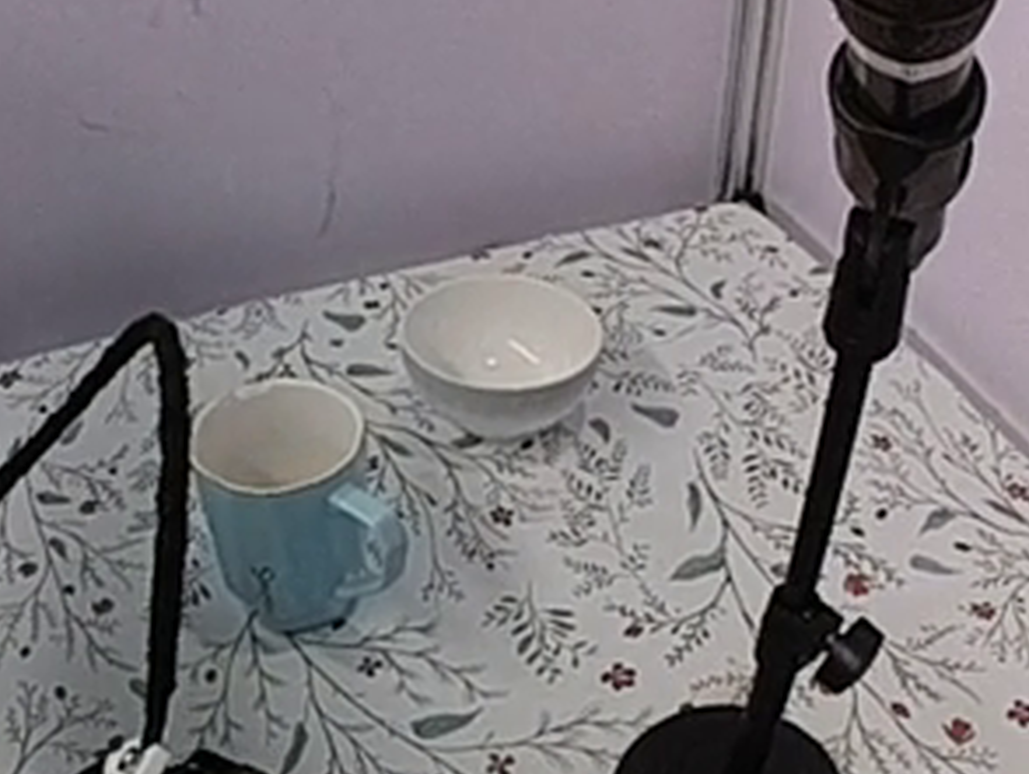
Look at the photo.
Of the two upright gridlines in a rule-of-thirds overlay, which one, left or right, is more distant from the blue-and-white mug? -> right
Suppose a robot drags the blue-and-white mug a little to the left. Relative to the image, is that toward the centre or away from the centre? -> away from the centre
